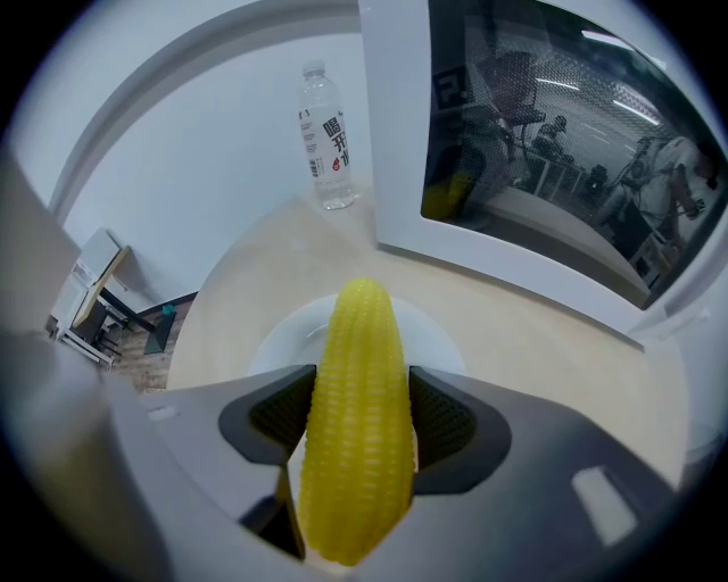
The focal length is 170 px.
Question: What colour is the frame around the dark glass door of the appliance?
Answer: White

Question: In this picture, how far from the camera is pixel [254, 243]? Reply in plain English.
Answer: I'd estimate 24 cm.

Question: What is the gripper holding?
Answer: A corn cob

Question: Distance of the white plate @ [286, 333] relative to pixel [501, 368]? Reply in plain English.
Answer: The distance is about 18 cm.

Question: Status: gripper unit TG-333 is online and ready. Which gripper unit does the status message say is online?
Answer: The status message says gripper unit TG-333 is online.

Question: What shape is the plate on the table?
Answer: Round

